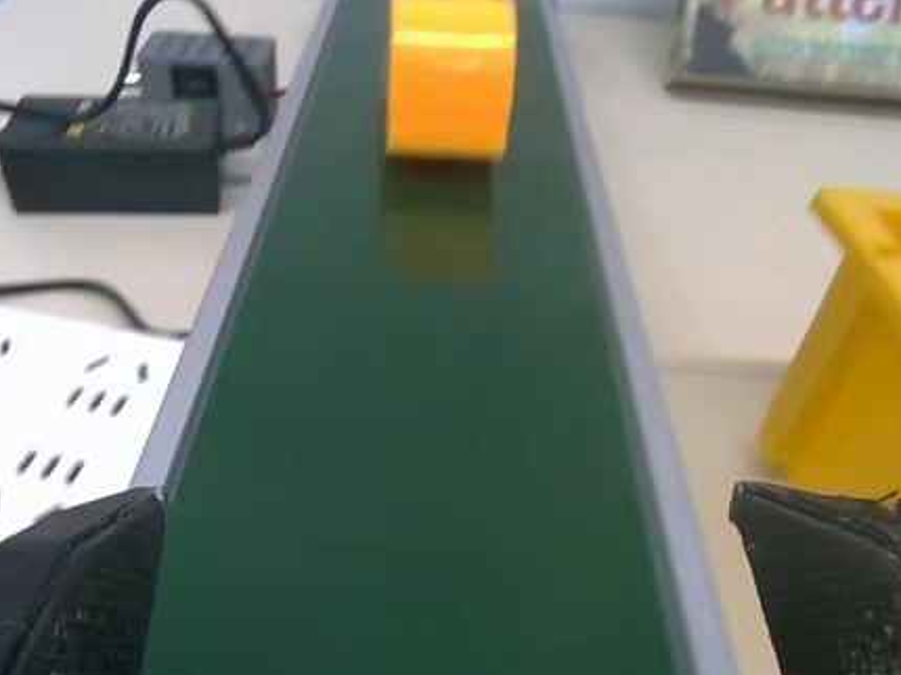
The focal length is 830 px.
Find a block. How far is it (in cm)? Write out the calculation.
Pixel: (453, 66)
Opposite edges: (389, 63), (517, 70)
Apparent span = √((517 − 389)² + (70 − 63)²) = 128 px
Actual span ≈ 3.5 cm
Depth = focal length × actual span ÷ apparent span = 830 × 3.5 ÷ 128 = 22.7 cm
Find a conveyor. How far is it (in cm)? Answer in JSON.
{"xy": [441, 560], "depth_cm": 13.9}
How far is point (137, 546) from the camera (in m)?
0.091
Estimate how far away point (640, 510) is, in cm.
14.9
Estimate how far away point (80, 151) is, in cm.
33.2
